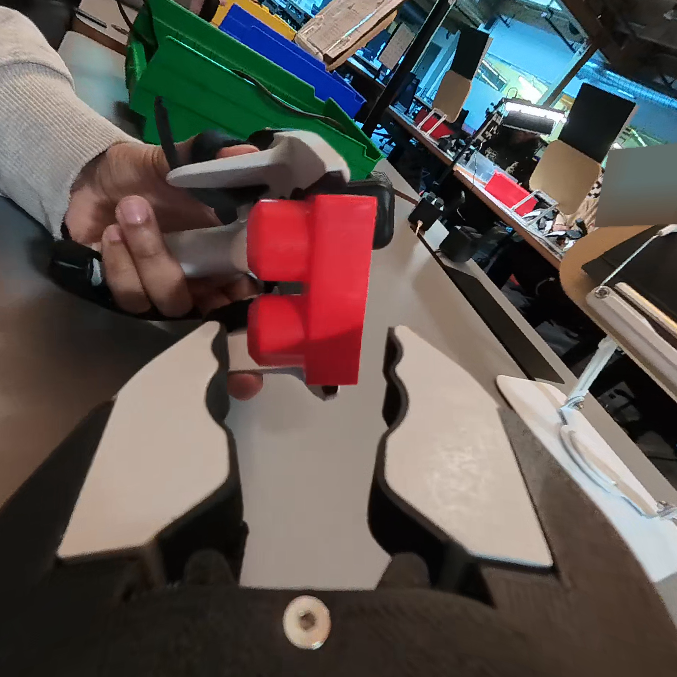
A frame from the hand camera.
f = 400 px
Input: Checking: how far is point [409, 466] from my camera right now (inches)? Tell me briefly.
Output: Depth: 3 in.
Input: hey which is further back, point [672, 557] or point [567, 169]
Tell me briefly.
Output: That would be point [567, 169].
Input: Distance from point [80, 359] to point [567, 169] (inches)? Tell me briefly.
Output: 89 in
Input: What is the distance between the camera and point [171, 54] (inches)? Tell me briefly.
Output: 14 in.
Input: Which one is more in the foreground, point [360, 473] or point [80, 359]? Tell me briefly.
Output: It looks like point [80, 359] is nearer.
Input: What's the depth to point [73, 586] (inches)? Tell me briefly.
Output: Looks like 2 in.
